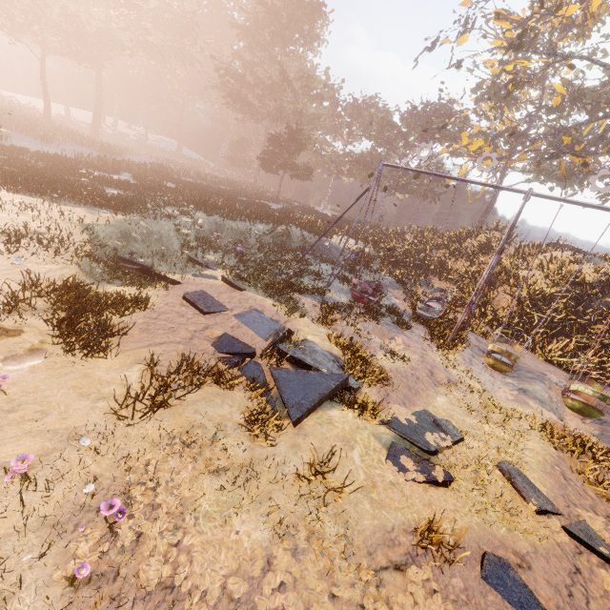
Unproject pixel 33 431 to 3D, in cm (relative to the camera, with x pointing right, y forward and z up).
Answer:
(-379, 426, -176)

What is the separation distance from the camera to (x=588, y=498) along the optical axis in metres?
6.38

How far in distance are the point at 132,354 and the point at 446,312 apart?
15.7 metres

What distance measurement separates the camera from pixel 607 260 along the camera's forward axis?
1819 cm

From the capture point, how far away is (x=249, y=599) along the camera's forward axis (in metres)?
3.19

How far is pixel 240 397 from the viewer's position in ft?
20.9

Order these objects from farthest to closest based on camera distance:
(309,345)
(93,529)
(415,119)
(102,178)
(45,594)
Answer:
(415,119) > (102,178) > (309,345) > (93,529) > (45,594)

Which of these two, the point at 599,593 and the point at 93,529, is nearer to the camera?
the point at 93,529

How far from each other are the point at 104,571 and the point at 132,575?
0.90ft

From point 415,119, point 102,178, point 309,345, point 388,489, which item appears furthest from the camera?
point 415,119

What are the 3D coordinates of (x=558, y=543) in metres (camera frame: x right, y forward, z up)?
(4.30, 5.18, -4.05)

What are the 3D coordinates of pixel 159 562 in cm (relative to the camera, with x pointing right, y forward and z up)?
(-155, 325, -275)

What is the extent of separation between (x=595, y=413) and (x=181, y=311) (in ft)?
41.7

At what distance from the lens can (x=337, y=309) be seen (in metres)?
12.3

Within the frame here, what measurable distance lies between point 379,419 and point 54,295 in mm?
8057

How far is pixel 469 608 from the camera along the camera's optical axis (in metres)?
3.96

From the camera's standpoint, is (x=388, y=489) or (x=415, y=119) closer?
(x=388, y=489)

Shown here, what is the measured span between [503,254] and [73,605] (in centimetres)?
2752

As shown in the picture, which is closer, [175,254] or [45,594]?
[45,594]

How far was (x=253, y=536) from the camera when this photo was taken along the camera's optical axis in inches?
149

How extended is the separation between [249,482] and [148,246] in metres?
11.3

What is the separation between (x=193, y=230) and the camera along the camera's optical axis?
1698 centimetres

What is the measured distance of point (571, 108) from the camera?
3034cm
